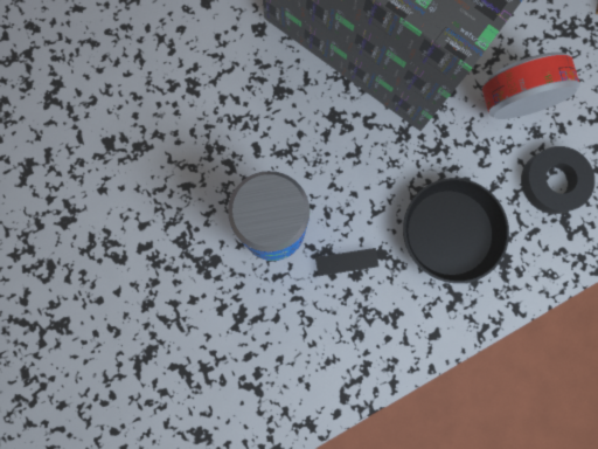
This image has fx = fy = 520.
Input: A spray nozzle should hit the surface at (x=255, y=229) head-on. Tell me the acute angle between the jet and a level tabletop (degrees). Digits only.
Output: 90
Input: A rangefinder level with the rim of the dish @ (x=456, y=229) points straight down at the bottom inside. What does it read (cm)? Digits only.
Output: 2.1
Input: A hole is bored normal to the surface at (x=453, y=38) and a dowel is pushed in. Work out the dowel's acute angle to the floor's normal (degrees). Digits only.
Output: 0
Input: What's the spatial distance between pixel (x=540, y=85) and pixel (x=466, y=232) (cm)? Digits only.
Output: 15.4
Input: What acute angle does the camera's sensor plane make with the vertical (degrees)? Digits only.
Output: 82
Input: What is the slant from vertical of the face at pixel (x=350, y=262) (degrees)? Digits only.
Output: 90
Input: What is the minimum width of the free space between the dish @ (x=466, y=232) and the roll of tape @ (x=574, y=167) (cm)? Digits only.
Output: 3.9
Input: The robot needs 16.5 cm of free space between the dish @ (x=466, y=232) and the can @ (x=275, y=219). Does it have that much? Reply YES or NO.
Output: NO
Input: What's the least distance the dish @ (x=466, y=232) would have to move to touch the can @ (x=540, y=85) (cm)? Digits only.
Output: 7.1
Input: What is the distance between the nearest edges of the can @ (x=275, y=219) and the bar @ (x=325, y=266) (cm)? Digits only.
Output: 1.9
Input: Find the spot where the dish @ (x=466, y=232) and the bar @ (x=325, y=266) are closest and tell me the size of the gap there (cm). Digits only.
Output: 3.0
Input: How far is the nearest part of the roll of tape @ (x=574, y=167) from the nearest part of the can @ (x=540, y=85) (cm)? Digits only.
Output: 4.1
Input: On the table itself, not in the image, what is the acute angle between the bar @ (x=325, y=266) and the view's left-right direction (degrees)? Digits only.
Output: 9
